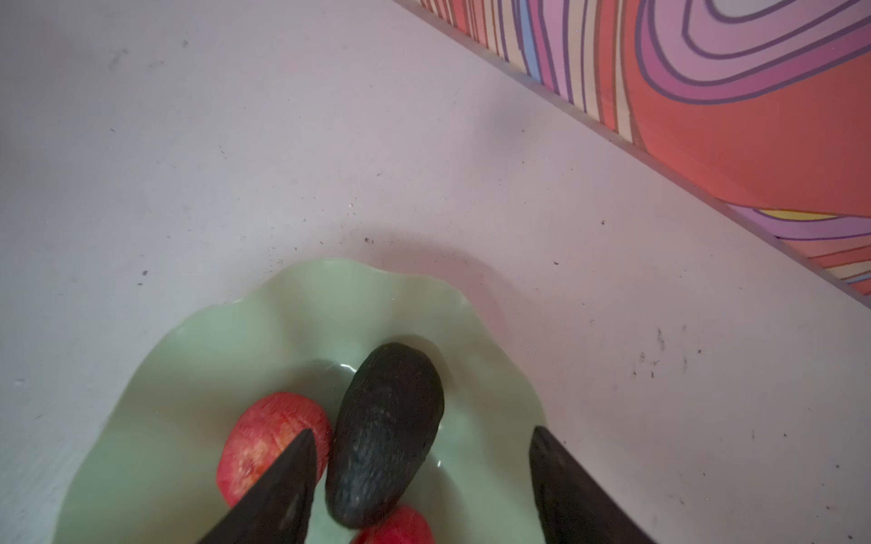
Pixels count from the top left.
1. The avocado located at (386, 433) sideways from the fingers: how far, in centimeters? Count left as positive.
+1.8
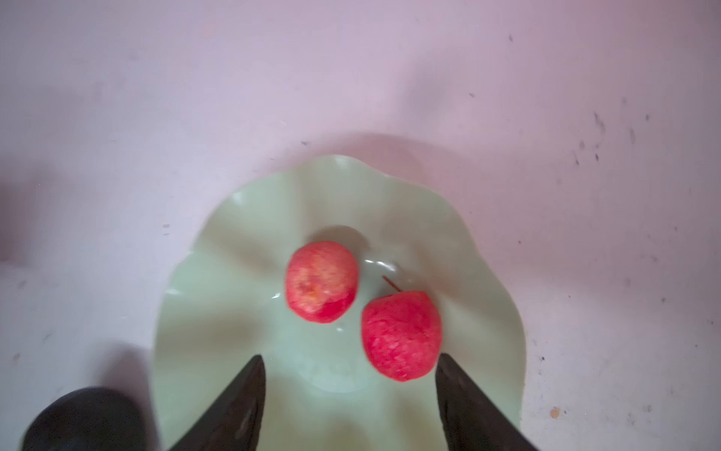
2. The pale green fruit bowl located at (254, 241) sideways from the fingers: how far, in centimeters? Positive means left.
+7.2
